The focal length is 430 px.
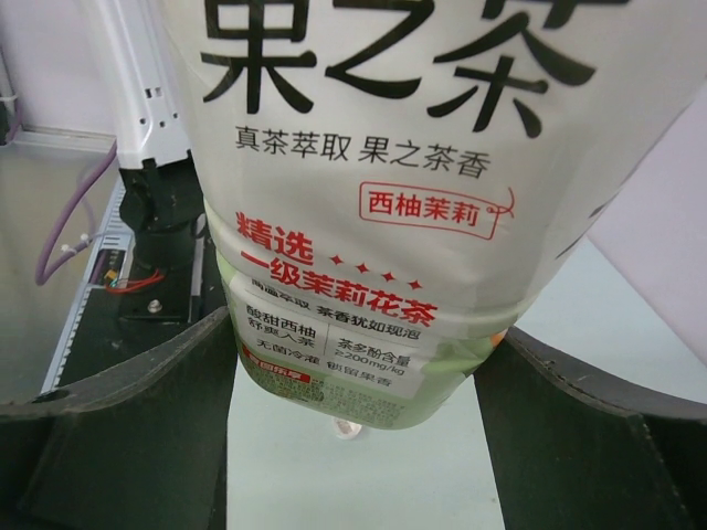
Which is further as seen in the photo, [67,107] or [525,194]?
[67,107]

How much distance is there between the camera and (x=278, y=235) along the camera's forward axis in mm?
85

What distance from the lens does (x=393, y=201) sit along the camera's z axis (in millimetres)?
72

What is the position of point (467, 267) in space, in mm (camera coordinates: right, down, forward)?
(20, 0, 80)

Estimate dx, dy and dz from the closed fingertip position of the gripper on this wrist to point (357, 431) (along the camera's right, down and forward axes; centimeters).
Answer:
(0.0, 14.6, 28.0)

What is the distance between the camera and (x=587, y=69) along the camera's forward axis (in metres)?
0.054

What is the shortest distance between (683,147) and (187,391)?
86.0 cm

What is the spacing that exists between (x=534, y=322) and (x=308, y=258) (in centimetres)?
60.4

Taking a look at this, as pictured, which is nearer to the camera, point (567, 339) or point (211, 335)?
point (211, 335)

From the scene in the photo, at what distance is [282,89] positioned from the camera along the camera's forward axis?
0.063 meters

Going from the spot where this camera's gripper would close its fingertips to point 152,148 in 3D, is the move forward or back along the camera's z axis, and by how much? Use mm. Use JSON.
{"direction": "forward", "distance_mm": 265}

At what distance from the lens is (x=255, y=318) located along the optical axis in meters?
0.112

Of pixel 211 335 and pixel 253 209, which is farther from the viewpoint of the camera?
pixel 211 335

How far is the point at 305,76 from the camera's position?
61mm

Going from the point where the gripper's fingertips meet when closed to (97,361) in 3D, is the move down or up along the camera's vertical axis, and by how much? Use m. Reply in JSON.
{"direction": "down", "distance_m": 0.075}

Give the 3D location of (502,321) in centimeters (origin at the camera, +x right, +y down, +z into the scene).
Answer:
(3.2, 1.2, 9.6)

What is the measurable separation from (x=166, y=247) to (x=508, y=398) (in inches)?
18.15

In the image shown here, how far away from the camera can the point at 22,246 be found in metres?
0.507

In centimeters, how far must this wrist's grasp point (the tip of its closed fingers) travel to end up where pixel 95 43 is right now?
38.9

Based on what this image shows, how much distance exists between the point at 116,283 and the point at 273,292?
46.9cm

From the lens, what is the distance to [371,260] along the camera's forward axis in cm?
8.4

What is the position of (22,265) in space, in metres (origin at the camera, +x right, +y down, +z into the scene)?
(-0.382, -0.002, 0.486)

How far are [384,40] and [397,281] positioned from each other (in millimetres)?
45

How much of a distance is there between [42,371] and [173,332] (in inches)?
4.68

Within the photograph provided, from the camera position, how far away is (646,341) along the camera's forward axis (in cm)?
65.4

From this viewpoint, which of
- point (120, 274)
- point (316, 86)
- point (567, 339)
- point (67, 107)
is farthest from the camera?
point (67, 107)

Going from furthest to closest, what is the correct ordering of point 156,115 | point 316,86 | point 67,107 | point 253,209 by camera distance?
1. point 67,107
2. point 156,115
3. point 253,209
4. point 316,86
